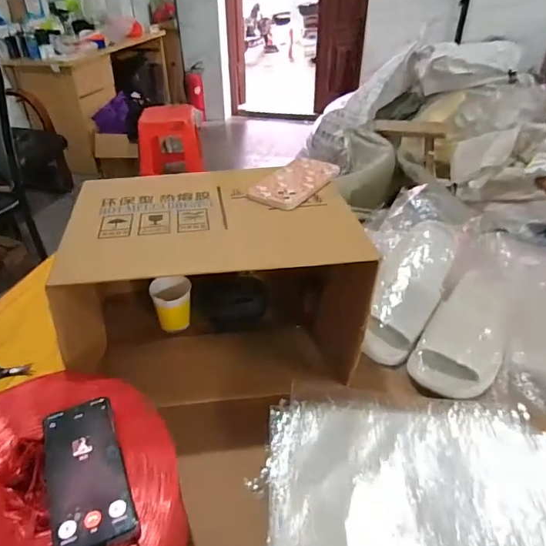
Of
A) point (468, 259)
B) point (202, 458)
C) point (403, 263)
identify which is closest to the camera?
point (202, 458)

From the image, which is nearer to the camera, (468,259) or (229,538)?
(229,538)

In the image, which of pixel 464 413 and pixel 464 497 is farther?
pixel 464 413

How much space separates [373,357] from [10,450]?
1.720 ft

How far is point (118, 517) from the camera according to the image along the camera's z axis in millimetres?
397

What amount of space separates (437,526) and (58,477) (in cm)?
41.5

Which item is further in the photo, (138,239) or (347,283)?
(347,283)

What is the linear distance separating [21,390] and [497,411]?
610mm

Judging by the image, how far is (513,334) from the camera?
32.29 inches

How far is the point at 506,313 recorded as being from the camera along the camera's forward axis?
0.841 metres

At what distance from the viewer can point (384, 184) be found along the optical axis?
1.297 meters

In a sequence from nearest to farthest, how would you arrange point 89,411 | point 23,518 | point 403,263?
point 23,518, point 89,411, point 403,263

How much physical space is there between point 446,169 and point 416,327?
2199 mm

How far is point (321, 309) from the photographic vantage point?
0.723 metres

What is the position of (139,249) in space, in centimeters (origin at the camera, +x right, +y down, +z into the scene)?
(-17.7, -3.1, 57.0)

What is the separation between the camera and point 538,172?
123.6cm

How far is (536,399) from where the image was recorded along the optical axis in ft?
2.306

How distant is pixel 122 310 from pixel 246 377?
0.292 m

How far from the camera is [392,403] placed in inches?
25.00

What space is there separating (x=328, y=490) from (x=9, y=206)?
186.2 centimetres

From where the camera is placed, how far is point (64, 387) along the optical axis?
0.529 m

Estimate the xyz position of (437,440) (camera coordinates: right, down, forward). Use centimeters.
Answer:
(20.8, 21.4, 59.4)

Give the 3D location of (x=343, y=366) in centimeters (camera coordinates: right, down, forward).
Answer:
(10.3, 14.1, 68.8)
